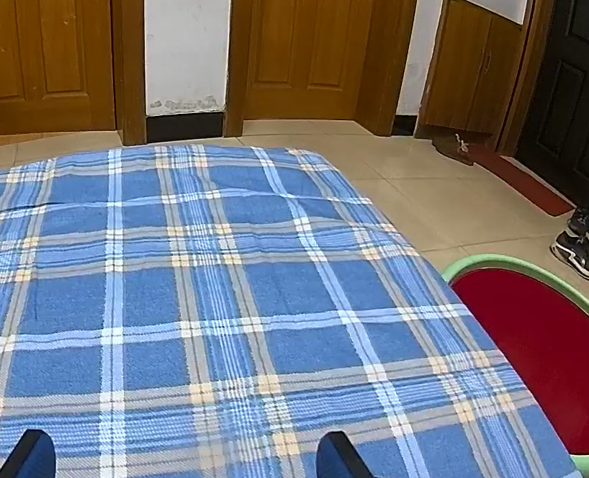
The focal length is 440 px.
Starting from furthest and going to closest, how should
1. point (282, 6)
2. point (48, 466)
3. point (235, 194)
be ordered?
point (282, 6), point (235, 194), point (48, 466)

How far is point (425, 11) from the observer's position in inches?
81.79

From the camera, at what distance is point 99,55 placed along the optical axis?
1706 mm

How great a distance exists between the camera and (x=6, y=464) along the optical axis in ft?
0.24

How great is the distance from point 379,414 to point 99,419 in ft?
0.49

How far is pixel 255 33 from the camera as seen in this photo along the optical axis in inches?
78.44

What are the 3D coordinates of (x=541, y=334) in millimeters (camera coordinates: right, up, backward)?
(286, -90, -439)

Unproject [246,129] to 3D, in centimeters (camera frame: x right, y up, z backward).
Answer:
(-21.5, 54.2, -213.3)

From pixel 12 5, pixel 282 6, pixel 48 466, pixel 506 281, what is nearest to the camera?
pixel 48 466

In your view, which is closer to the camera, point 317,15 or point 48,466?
point 48,466

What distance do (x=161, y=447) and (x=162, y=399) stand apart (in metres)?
0.03

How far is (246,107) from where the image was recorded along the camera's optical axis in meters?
2.19

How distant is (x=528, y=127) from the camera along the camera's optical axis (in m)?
2.65

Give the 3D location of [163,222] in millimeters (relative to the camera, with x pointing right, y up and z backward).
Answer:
(-102, 14, -340)

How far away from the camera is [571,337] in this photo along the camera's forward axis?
0.41 m

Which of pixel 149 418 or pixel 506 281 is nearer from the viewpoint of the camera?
pixel 149 418

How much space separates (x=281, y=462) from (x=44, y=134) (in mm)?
2092

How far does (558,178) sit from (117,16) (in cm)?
259.6

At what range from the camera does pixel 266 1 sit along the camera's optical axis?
191.4 centimetres

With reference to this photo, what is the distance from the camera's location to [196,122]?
1898 mm

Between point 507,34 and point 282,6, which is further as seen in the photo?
point 507,34

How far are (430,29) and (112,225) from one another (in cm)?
233.5

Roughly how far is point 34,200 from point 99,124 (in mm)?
1748
